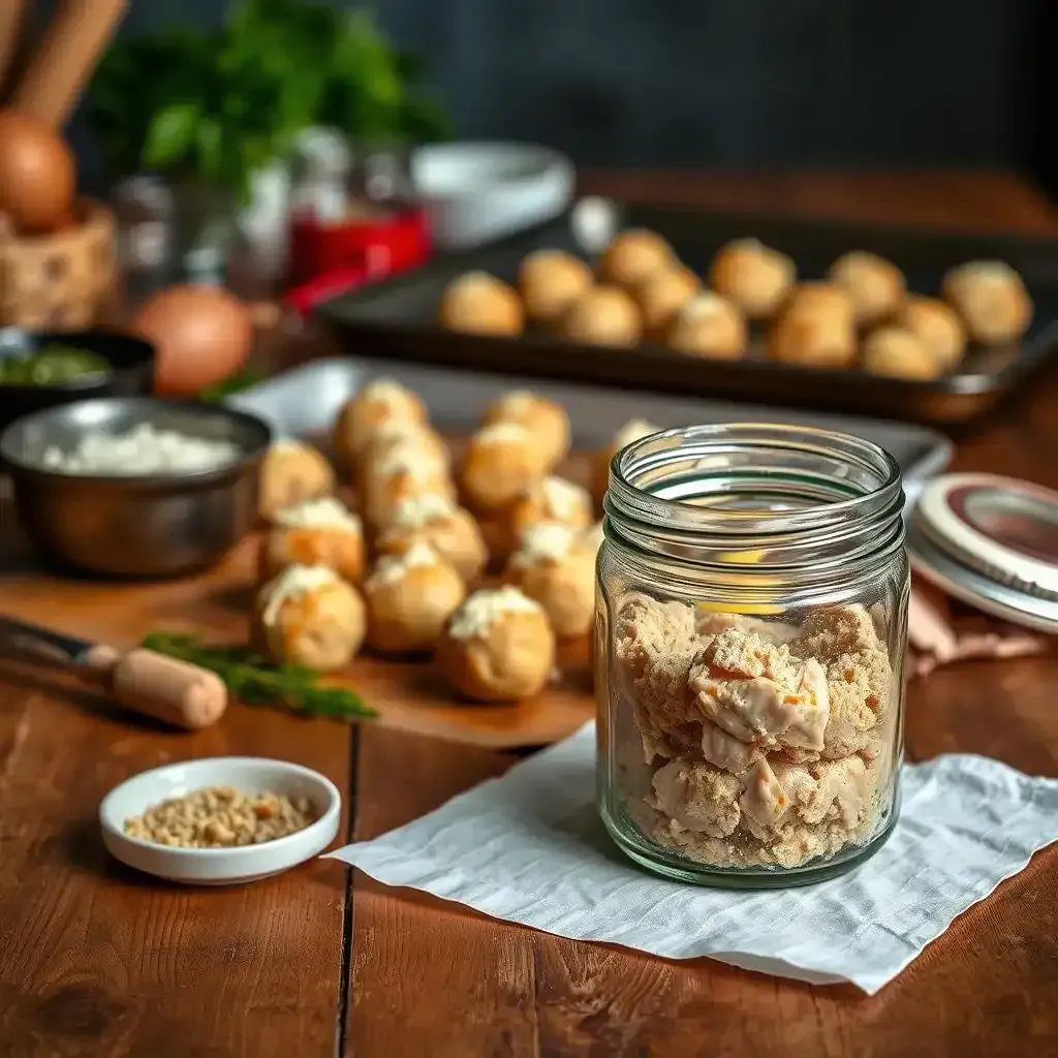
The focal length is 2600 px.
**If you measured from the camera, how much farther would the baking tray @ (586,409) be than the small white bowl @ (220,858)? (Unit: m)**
0.351 m.

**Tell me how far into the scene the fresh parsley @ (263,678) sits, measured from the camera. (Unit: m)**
0.839 m.

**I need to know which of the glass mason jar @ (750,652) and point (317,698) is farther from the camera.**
Point (317,698).

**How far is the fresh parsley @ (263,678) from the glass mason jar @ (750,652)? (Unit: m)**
0.199 m.

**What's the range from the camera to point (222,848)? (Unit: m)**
0.728 m.

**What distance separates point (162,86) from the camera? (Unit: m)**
1.322 m.

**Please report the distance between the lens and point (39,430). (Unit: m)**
0.964 m.

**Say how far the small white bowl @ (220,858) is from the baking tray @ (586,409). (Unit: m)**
0.394 m.

